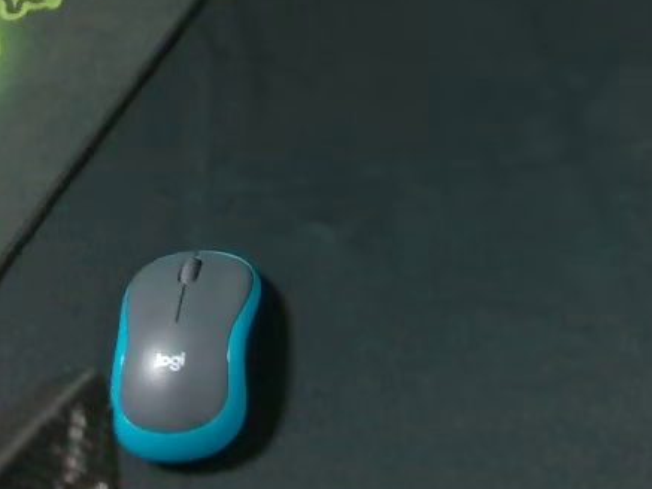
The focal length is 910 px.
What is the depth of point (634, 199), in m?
0.459
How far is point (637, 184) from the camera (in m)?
0.465
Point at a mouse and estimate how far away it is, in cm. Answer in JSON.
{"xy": [191, 303], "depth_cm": 38.4}
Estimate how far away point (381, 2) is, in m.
0.535
